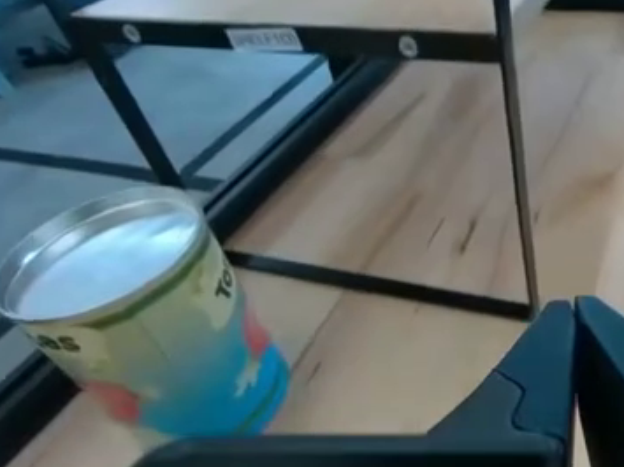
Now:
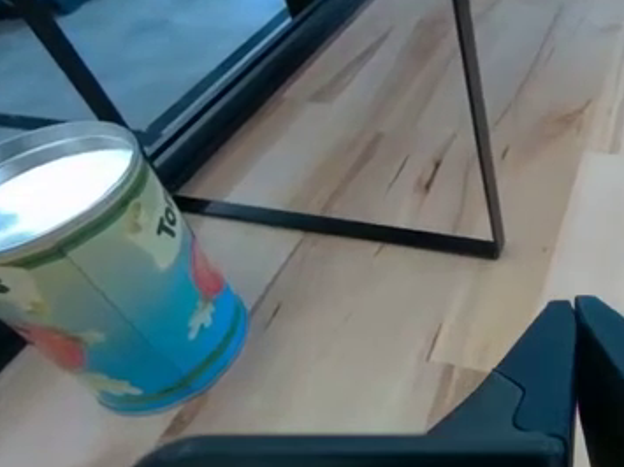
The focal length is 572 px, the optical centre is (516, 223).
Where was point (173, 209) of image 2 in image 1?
[229, 271]
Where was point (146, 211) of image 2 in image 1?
[207, 273]
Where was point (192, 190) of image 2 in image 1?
[236, 244]
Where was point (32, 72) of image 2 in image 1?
[77, 115]
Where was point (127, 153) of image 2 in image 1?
[192, 218]
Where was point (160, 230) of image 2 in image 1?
[218, 292]
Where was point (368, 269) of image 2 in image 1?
[405, 328]
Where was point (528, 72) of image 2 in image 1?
[560, 135]
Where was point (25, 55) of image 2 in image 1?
[75, 99]
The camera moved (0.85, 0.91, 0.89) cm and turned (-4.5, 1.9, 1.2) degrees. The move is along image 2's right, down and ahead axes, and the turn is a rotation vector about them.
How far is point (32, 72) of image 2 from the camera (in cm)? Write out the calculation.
Match in image 1: (77, 115)
Lens distortion: too large to triangulate
Depth ≈ 225.3 cm
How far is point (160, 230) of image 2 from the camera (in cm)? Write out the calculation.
Match in image 1: (218, 292)
Lens distortion: small
With the camera's turn undone = (218, 292) rotated by (4.5, -1.9, -1.2) degrees = (197, 254)
Parallax in x = 197 − 160 = 37 px
Pixels from centre = 197 − 516 = -319 px
Depth = (focal length × move right − pixels from centre × move ahead) ÷ parallax = (572 × 0.85 − (-319) × 0.89) ÷ 37 = (486.2 − (-283.91)) ÷ 37 = 770.11 ÷ 37 = 20.8 cm
